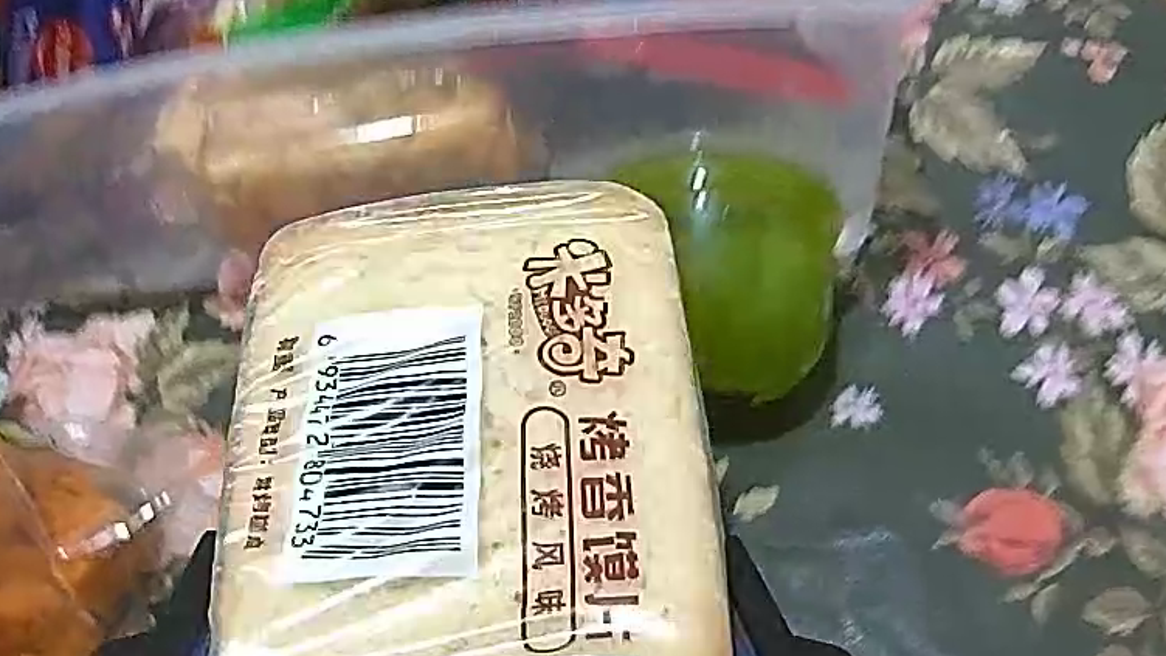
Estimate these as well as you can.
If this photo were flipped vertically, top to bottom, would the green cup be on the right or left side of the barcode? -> Right
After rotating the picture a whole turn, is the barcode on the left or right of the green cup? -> Left
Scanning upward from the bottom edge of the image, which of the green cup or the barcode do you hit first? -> The barcode
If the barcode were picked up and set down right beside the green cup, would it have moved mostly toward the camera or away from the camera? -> Away from the camera
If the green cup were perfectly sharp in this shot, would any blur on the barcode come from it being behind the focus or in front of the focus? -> In front of the focus
